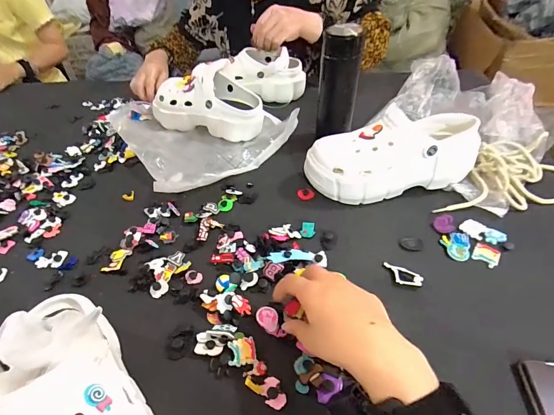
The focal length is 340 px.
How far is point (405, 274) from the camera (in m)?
0.422
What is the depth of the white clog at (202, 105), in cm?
70.8
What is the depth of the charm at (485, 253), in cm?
43.7
